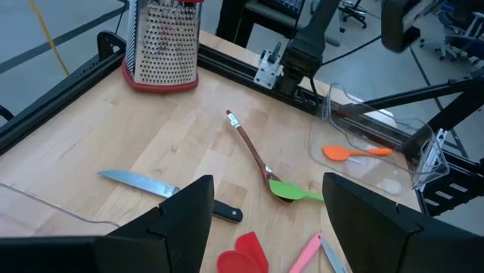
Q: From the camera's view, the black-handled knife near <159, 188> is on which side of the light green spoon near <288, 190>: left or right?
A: Left.
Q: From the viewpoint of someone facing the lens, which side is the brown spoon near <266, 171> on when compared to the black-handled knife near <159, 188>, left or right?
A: Left.
